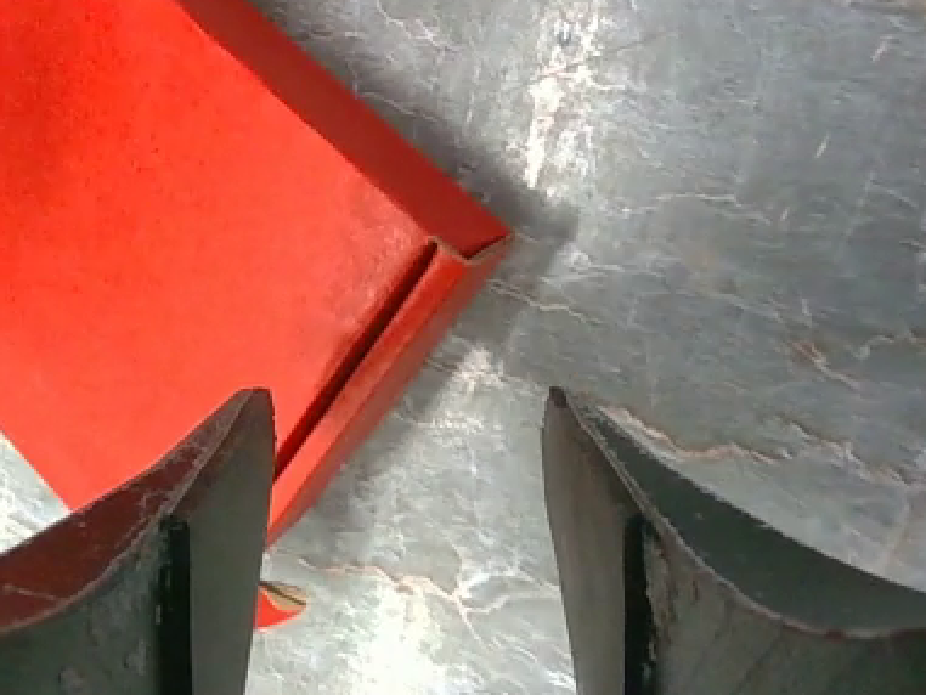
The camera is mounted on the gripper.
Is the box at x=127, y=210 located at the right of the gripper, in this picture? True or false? False
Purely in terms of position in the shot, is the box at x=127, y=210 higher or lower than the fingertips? Higher
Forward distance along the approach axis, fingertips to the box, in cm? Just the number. 4.1
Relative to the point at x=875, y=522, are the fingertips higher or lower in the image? Higher
